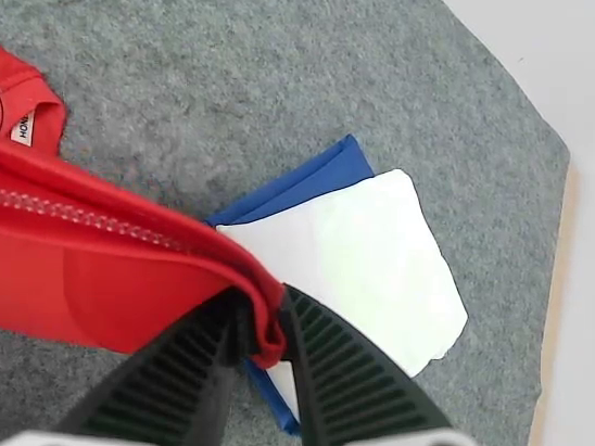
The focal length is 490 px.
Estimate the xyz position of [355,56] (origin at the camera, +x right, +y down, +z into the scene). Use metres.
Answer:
(0.040, -0.115, 0.341)

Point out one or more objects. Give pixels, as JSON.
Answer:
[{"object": "red shirt", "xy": [71, 263]}]

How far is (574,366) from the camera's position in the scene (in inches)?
16.75

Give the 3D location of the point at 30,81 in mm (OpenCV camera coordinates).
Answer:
(-121, -64, 219)

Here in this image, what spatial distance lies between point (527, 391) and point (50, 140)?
392mm

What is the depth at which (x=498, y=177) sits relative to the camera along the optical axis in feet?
1.390

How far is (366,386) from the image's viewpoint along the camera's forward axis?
0.094 metres

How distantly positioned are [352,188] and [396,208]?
34 millimetres

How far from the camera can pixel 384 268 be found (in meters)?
0.295

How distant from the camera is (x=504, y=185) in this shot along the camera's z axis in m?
0.428

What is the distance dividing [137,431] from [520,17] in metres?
0.460

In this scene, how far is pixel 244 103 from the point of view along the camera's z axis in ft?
0.931

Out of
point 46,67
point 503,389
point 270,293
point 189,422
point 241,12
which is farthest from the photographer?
point 503,389

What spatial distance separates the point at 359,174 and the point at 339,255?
6.1 cm

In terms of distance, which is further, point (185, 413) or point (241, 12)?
point (241, 12)

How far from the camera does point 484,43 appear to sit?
1.467ft

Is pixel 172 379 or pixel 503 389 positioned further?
pixel 503 389

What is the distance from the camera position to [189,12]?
0.272 m
